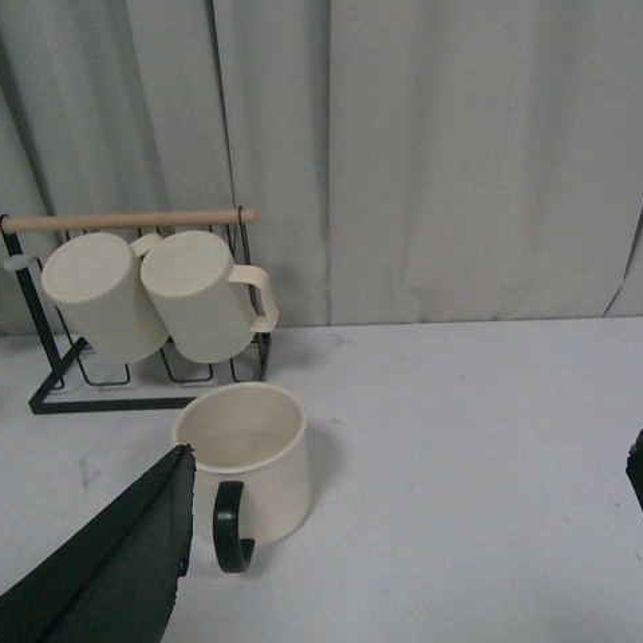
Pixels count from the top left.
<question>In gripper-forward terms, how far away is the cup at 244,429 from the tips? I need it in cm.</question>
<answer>About 25.9 cm.</answer>
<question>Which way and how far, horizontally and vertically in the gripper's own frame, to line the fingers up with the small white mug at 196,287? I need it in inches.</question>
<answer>Move 5.1 in to the left and 4.5 in down.</answer>
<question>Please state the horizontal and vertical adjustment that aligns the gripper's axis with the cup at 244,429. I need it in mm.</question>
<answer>The in-plane displacement from the gripper axis to the cup at 244,429 amounts to 93 mm to the left and 220 mm down.</answer>
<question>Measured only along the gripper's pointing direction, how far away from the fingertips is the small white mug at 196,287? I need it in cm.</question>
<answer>Close to 30.8 cm.</answer>
